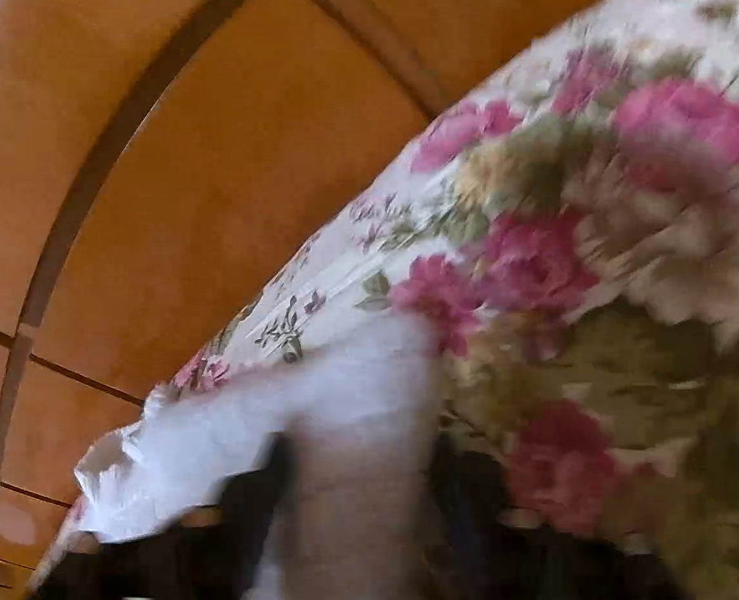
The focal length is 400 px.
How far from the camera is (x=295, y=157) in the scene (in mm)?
251

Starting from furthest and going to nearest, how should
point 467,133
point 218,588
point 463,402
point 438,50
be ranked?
1. point 438,50
2. point 467,133
3. point 463,402
4. point 218,588

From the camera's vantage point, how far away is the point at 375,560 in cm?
8.4

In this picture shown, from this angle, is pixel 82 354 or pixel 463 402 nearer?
pixel 463 402

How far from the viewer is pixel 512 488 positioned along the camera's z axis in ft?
0.299

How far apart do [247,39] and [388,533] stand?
0.819 feet

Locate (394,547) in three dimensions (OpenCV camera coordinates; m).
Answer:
(0.007, 0.062, 0.085)

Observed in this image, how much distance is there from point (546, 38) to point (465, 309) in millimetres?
167

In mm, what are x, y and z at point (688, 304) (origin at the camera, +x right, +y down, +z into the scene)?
(85, -2, 81)

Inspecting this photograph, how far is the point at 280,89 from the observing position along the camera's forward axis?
0.218 metres

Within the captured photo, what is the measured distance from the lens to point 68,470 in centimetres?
40.8

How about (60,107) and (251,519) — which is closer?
(251,519)

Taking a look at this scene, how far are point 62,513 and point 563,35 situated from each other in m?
0.903

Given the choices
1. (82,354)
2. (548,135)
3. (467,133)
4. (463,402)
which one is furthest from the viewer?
(82,354)

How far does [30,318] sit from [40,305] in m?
0.021

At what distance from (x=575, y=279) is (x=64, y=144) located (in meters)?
0.287

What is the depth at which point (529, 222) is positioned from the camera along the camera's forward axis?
12.5 centimetres

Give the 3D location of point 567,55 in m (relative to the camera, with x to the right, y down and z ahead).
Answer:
(0.095, -0.120, 0.147)

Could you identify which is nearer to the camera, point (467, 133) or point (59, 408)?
point (467, 133)

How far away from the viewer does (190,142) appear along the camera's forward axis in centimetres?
22.2

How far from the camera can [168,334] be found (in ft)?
1.037

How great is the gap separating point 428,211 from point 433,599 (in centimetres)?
13.8

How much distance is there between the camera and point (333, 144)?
25.2 centimetres
